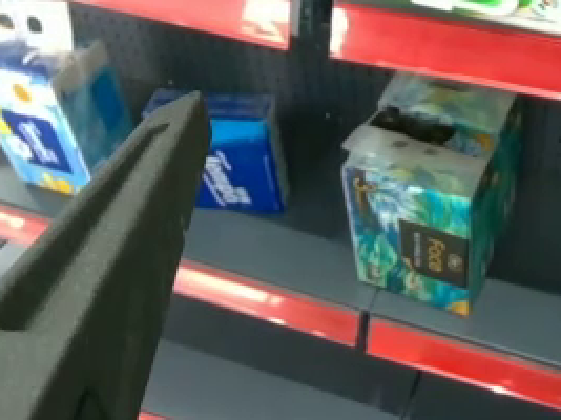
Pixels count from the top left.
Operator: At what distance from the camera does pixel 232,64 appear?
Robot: 112.4 cm
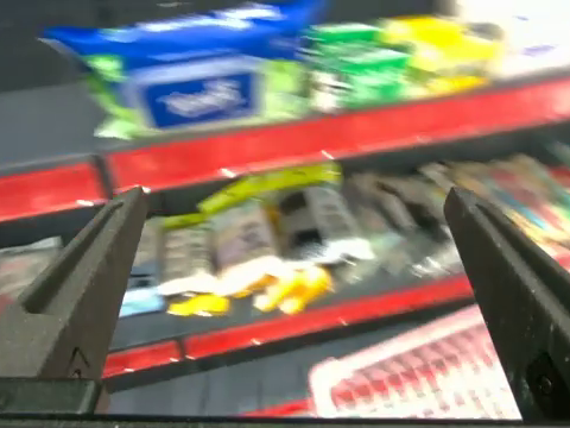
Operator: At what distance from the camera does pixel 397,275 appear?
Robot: 69.3 cm
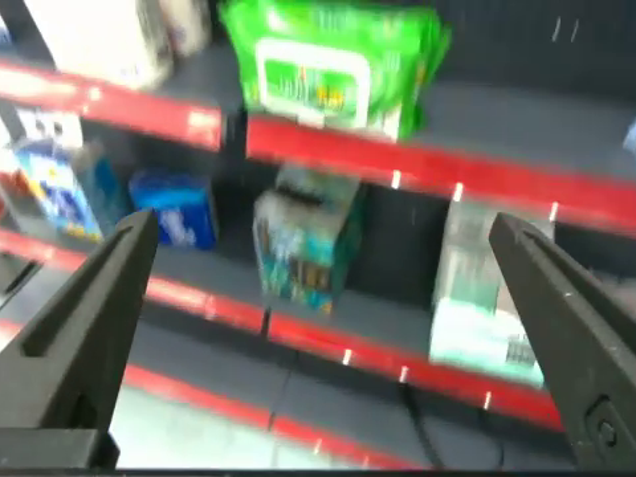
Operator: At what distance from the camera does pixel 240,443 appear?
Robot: 109.6 cm
